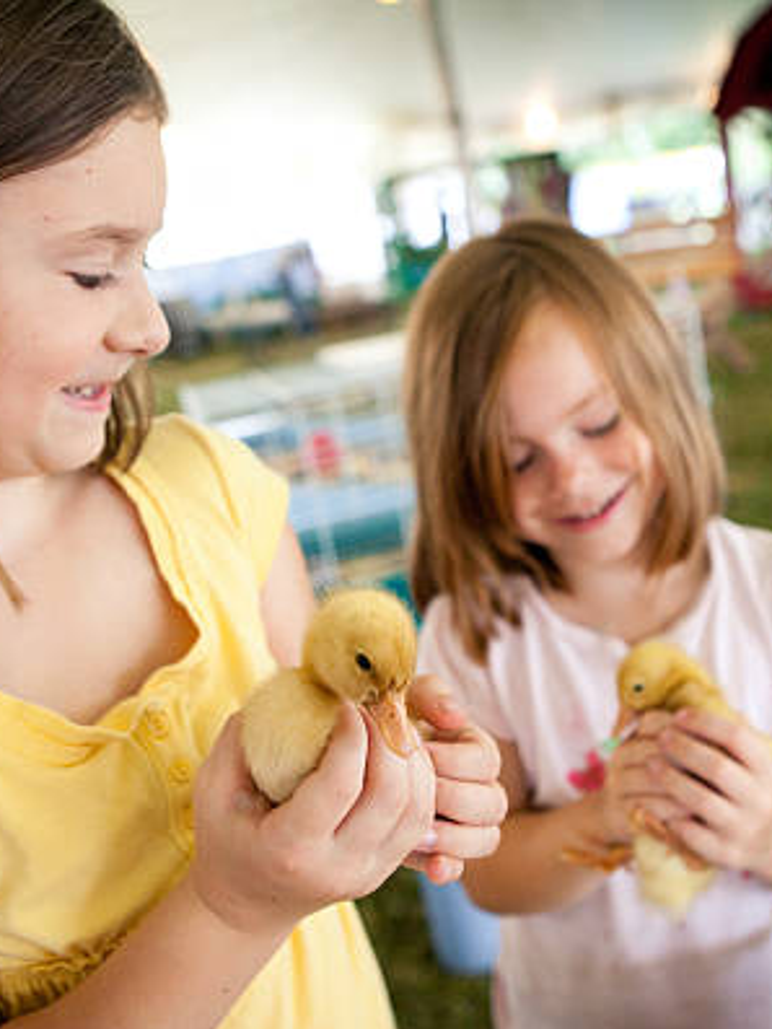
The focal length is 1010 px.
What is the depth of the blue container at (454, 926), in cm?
206.8
